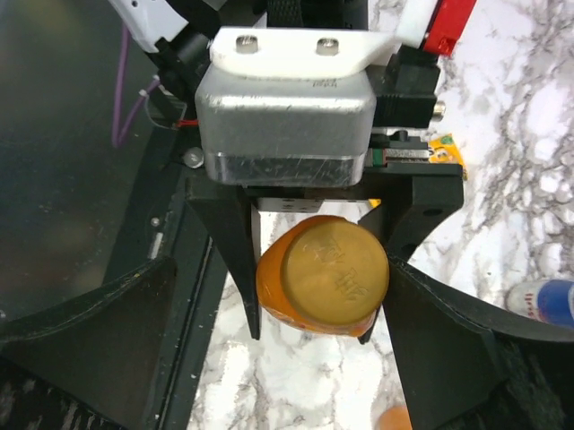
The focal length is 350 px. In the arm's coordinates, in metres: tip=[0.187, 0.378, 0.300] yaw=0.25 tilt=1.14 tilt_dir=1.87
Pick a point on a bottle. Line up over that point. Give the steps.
Bottle: at (324, 273)
Going straight down, the gripper lands at: (277, 265)
Offset right in the image: about 0.021 m
Offset up in the image: about -0.007 m
Image right, in the arm's axes = (cos(yaw), sin(yaw)) = (cos(0.25), sin(0.25)) = (0.969, 0.247)
Image up, in the arm's axes = (-sin(yaw), cos(yaw)) = (-0.247, 0.969)
Move = offset right * image right + offset up * image up = 0.021 * (0.969, 0.247) + (-0.007) * (-0.247, 0.969) = (0.022, -0.002) m
Target = tip + move = (0.187, 0.378) + (0.022, -0.002) = (0.209, 0.376) m
Distance to move = sqrt(0.022^2 + (-0.002)^2) = 0.022 m
Lined up before moving (within 0.02 m)? 0.022 >= 0.02, so no
